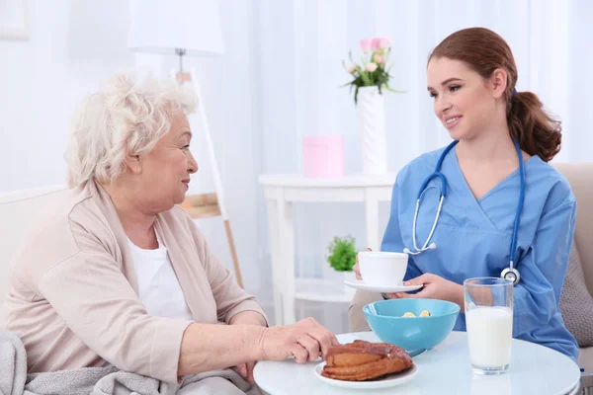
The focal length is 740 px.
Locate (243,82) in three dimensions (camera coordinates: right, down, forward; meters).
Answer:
(-0.25, -0.55, 3.56)

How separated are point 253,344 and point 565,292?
40.8 inches

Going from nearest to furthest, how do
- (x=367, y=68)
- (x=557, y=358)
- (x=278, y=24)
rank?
(x=557, y=358) → (x=367, y=68) → (x=278, y=24)

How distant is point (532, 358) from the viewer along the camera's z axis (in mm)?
1250

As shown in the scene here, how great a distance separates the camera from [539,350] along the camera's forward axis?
4.29 ft

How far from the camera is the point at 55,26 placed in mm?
2791

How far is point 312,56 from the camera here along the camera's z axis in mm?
3375

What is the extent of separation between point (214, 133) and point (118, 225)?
2.17m

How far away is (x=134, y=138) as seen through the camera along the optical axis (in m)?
1.47

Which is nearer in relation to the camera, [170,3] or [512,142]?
[512,142]

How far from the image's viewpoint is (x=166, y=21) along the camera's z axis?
113 inches

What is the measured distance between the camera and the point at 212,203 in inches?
127

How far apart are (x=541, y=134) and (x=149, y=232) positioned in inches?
36.0

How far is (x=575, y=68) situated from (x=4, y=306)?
2.33 meters

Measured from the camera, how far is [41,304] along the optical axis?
4.62ft

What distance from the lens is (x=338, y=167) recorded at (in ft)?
9.07

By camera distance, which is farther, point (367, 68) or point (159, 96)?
point (367, 68)

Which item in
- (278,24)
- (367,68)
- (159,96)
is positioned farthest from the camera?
(278,24)

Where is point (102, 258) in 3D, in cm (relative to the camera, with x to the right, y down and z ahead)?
(-36, 11, 136)

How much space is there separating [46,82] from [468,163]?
1700mm

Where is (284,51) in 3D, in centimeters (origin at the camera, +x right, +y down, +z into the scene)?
(-6, -68, 346)

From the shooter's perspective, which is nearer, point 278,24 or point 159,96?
point 159,96

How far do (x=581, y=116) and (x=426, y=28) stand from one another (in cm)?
73
